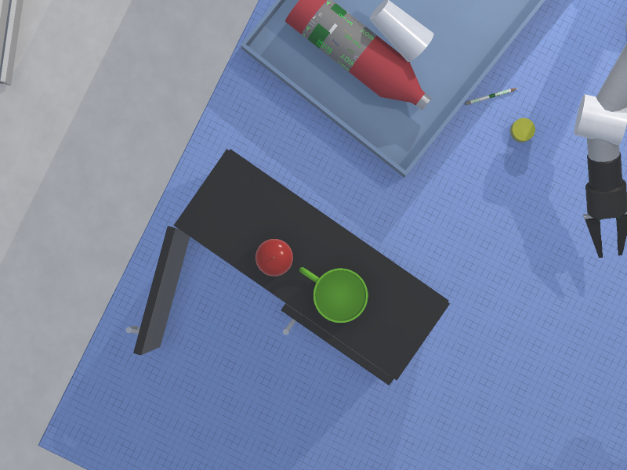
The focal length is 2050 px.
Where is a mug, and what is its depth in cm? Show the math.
Position in the image: (338, 294)
Opposite edges: (332, 320), (334, 269)
Span in the image = sqrt((334 - 332)^2 + (320 - 269)^2) = 51 px
Real span ≈ 8.7 cm
Distance from the camera = focal length * real span / span in the image = 2050 * 8.7 / 51 = 349.7 cm
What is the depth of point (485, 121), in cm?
395.1
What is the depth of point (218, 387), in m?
3.94
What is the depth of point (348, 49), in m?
3.87
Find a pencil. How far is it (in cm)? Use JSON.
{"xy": [490, 96], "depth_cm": 394.5}
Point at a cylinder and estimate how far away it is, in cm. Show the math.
Position in the image: (522, 130)
Opposite edges: (513, 139), (531, 121)
Span in the image = sqrt((531 - 513)^2 + (139 - 121)^2) = 25 px
Real span ≈ 4.8 cm
Distance from the camera = focal length * real span / span in the image = 2050 * 4.8 / 25 = 393.6 cm
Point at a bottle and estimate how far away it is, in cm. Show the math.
Position in the image: (357, 50)
Opposite edges: (348, 71), (376, 35)
Span in the image = sqrt((376 - 348)^2 + (71 - 35)^2) = 46 px
Real span ≈ 8.6 cm
Distance from the camera = focal length * real span / span in the image = 2050 * 8.6 / 46 = 383.3 cm
